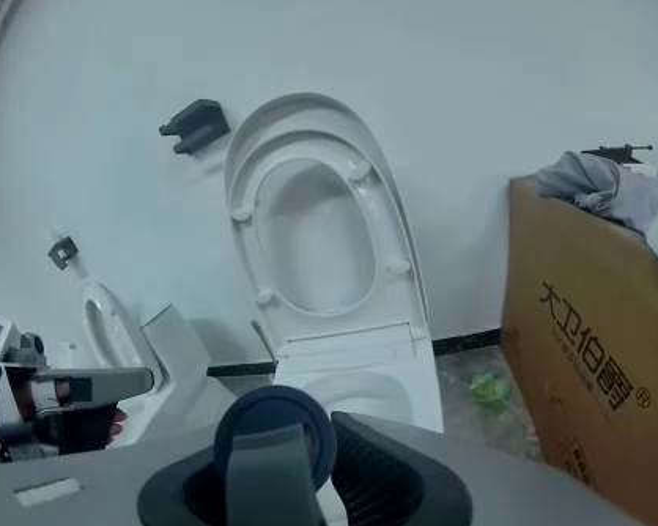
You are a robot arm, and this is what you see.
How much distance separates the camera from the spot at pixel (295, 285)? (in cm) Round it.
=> 55 centimeters, roughly.
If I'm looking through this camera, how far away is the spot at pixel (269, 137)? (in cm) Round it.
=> Somewhere near 42 centimeters.
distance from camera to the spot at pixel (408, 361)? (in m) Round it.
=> The camera is 0.46 meters from the spot at pixel (408, 361).
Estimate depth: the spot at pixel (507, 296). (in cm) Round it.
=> Its depth is about 73 centimeters.
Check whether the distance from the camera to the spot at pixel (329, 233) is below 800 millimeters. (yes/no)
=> yes
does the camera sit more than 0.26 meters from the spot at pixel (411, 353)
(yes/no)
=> yes
